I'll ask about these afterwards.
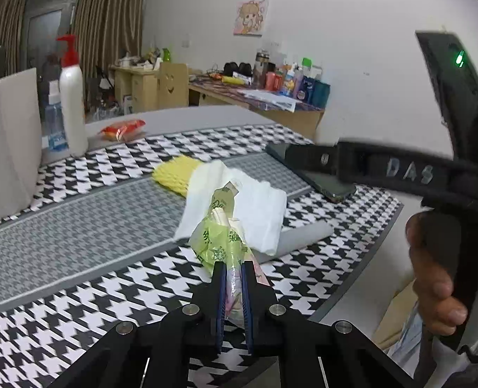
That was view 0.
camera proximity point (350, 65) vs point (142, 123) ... point (142, 123)
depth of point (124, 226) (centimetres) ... 18.6
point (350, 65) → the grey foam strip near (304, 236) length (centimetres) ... 109.3
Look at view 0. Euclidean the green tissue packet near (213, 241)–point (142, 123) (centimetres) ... 31.9
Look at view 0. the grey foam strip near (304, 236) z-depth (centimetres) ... 20.9
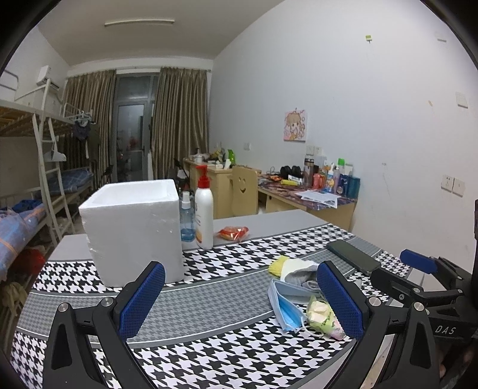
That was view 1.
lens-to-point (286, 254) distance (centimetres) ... 43.5
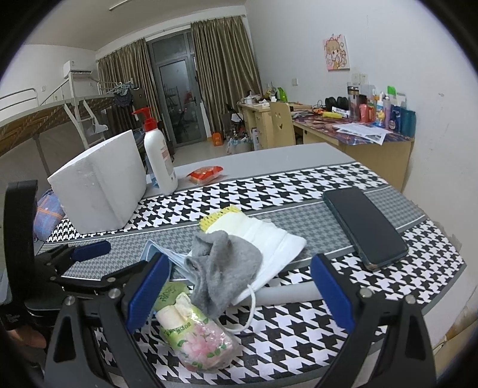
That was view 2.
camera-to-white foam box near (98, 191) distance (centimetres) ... 25.4
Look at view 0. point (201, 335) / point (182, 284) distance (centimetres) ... 9.5
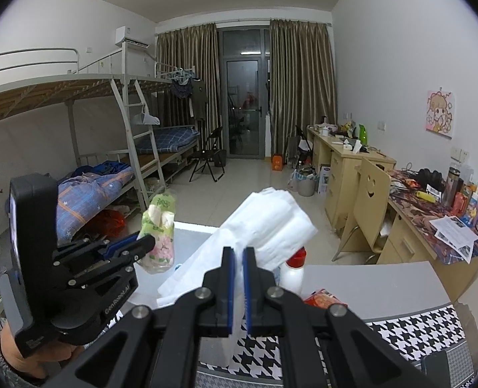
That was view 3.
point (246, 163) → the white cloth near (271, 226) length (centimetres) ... 365.3
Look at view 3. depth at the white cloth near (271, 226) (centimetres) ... 12.9
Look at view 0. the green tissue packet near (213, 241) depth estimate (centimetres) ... 12.4
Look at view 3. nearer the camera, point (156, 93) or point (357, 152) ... point (357, 152)
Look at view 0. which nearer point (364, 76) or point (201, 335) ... point (201, 335)
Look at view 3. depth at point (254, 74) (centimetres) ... 330.1
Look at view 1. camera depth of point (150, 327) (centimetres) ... 20.5
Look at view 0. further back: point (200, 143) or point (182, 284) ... point (200, 143)
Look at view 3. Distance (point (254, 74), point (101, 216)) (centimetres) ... 334.9
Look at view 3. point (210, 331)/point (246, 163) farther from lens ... point (246, 163)
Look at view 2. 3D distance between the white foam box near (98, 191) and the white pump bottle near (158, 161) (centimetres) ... 13.9
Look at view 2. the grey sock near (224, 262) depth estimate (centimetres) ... 16.3
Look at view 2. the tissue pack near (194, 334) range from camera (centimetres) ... 12.1
